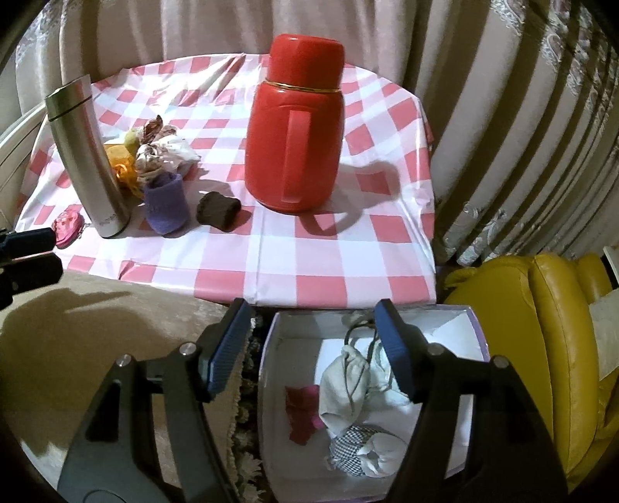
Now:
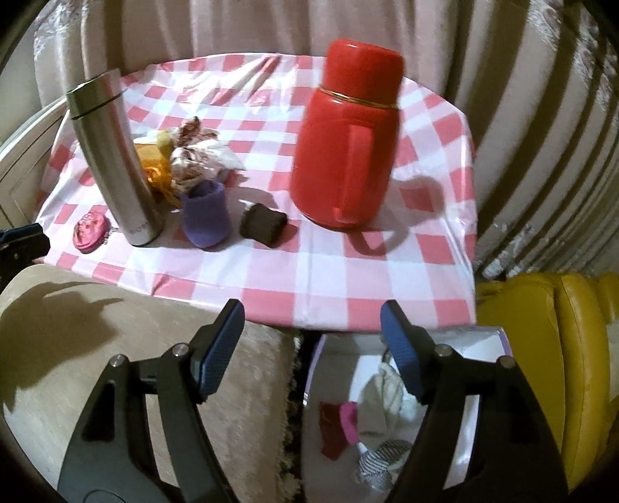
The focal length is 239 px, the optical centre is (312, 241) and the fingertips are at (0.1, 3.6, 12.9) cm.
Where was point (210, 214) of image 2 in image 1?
[169, 202]
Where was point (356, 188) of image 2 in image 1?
[297, 169]
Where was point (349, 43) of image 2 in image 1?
[291, 37]
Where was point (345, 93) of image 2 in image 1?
[287, 82]
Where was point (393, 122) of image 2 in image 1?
[336, 106]
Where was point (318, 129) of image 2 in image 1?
[263, 117]
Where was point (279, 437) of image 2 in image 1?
[232, 411]
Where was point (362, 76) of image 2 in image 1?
[302, 65]
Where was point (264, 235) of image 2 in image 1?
[217, 219]
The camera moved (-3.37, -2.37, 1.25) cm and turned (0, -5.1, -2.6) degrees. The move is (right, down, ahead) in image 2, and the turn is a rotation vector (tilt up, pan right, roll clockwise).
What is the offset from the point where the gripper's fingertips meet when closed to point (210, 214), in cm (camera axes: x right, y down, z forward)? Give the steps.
Same point in image 1: (169, 202)
Lens distortion: too large to triangulate
Estimated depth ≈ 24.6 cm
Right of the camera ≈ -11.3 cm
Down from the camera ≈ -3.0 cm
From the fingertips = (right, down, depth) − fingertips = (-11.3, -3.0, 24.6) − (0.1, 3.6, 12.9) = (-11.4, -6.6, 11.7) cm
Between the fingers? no
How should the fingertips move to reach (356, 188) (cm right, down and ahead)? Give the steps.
Same point in image 1: (297, 169)
Lens distortion: too large to triangulate
Estimated depth ≈ 22.0 cm
Right of the camera ≈ 4.2 cm
Down from the camera ≈ -5.0 cm
From the fingertips = (right, down, depth) − fingertips = (4.2, -5.0, 22.0) − (0.1, 3.6, 12.9) = (4.1, -8.6, 9.1) cm
Between the fingers? no
